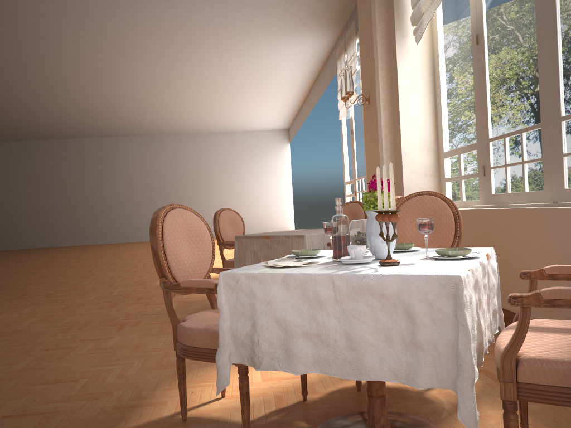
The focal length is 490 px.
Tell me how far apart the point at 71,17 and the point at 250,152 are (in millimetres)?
11611

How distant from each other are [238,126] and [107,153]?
509 centimetres

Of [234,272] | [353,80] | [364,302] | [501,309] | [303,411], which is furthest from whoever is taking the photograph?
[353,80]

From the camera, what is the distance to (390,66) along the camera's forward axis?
475cm

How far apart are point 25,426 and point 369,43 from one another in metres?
4.30

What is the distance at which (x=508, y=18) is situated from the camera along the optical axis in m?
3.32

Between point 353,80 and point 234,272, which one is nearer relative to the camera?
point 234,272

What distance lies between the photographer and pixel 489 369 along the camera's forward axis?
2519 mm

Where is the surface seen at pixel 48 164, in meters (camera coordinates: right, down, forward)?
(-8.79, -2.06, 18.37)

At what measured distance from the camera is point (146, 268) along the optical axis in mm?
8537

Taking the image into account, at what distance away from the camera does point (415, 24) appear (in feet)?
14.7

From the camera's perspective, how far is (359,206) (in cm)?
495

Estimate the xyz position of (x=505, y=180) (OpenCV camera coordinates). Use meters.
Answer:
(1.55, -0.28, 3.49)

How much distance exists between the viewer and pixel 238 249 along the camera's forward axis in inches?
167

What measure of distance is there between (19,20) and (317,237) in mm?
6494

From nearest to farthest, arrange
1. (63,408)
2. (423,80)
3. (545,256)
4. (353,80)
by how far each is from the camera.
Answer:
1. (63,408)
2. (545,256)
3. (423,80)
4. (353,80)

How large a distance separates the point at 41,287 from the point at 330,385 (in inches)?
226

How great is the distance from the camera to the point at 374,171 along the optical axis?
500 cm

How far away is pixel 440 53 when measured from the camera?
4.45 metres

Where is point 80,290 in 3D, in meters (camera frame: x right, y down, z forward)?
(-2.61, 0.90, 6.30)

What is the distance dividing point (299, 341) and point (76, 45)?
8860mm

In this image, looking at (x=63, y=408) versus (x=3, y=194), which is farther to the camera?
(x=3, y=194)

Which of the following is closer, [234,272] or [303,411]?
[234,272]
